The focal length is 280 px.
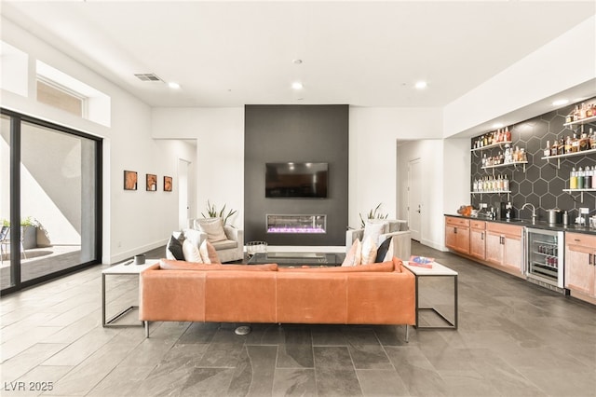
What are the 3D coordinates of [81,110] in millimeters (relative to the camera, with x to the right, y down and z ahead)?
(-3841, -1561, 4965)

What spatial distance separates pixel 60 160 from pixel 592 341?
280 inches

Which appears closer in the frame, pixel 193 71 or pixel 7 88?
pixel 7 88

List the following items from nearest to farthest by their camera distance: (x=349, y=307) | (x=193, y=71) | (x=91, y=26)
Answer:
(x=349, y=307), (x=91, y=26), (x=193, y=71)

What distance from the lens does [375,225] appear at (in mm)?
4785

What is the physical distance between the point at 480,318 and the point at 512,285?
1.65 meters

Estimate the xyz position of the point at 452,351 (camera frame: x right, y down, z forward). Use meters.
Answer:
(1.28, 1.27, 2.33)

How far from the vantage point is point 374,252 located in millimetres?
2773

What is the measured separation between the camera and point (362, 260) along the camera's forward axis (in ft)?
9.18

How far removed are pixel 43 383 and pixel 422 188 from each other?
7.66 m

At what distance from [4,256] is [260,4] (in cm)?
459

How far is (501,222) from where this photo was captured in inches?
185

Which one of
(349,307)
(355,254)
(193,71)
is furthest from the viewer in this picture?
(193,71)

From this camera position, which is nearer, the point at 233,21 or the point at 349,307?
the point at 349,307

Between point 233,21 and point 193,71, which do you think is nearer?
point 233,21

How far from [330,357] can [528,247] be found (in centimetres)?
379

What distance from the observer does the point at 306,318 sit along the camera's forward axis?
2.35m

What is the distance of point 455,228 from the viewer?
5945 millimetres

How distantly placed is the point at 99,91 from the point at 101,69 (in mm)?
407

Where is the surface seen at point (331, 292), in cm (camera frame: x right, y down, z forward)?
(28, 78, 233)

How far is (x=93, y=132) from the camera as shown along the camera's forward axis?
4777 mm

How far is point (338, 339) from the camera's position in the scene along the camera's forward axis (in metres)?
2.51

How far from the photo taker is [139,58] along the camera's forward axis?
13.8 ft
